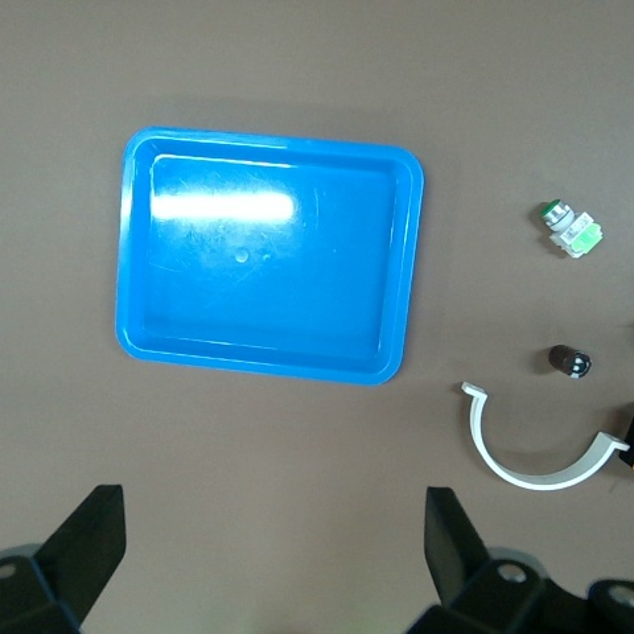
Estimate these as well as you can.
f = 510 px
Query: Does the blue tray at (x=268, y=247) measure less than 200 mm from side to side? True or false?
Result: false
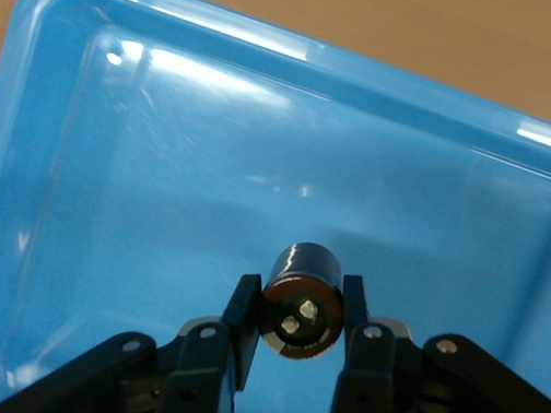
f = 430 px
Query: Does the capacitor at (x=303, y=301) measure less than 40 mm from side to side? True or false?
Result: true
